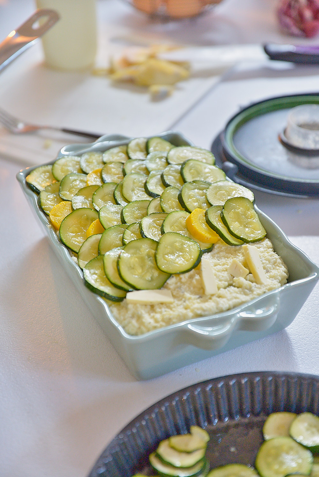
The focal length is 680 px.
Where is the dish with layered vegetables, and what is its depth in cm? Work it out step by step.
Pixel: (158, 232)
Opposite edges: (32, 171), (278, 288)
Size in the image = √((278 - 32)² + (288 - 171)²) = 272 px
Actual size ≈ 27.1 cm
Depth = focal length · actual size / size in the image = 680 · 27.1 / 272 = 67.8 cm
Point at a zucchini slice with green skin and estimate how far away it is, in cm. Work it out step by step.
Pixel: (141, 266)
Opposite edges: (129, 242), (152, 289)
Size in the image = √((152 - 129)² + (289 - 242)²) = 52 px
Actual size ≈ 4.9 cm
Depth = focal length · actual size / size in the image = 680 · 4.9 / 52 = 64.1 cm
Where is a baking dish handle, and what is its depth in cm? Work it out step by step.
Pixel: (237, 321)
Opposite edges: (193, 341), (278, 305)
Size in the image = √((278 - 193)² + (341 - 305)²) = 92 px
Actual size ≈ 8.0 cm
Depth = focal length · actual size / size in the image = 680 · 8.0 / 92 = 59.1 cm
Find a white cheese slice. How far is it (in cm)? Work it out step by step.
Pixel: (149, 296)
Opposite edges: (126, 297), (172, 296)
Size in the image = √((172 - 126)² + (297 - 296)²) = 46 px
Actual size ≈ 4.2 cm
Depth = focal length · actual size / size in the image = 680 · 4.2 / 46 = 62.1 cm
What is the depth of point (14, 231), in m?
0.84
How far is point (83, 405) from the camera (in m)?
0.63
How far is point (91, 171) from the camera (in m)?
0.79
